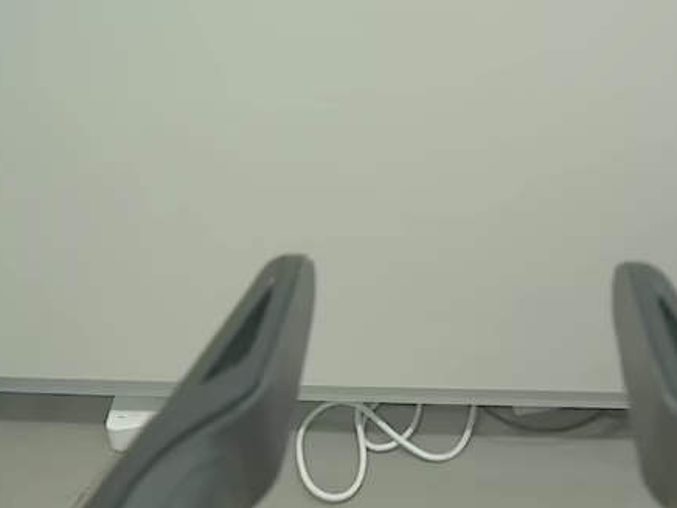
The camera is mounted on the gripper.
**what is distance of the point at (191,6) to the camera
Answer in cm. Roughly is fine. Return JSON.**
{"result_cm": 68}

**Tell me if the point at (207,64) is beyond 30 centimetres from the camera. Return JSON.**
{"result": true}

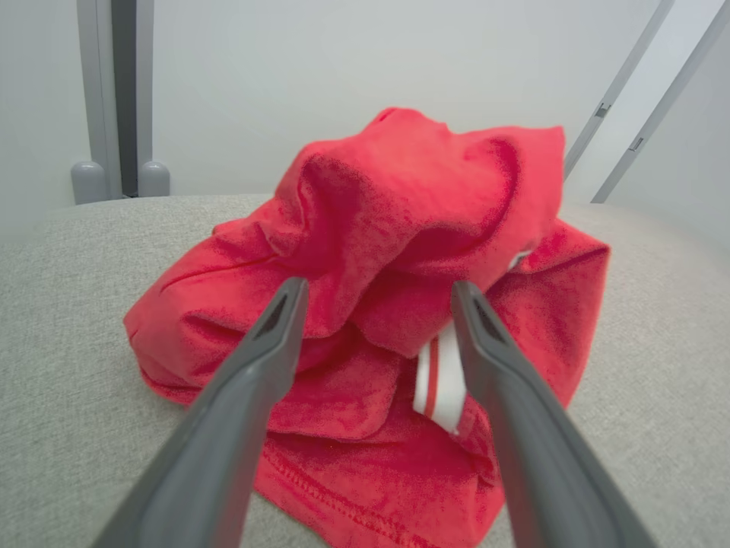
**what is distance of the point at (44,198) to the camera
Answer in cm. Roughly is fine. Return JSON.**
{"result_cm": 50}

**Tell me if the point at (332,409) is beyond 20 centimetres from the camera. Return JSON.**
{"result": false}

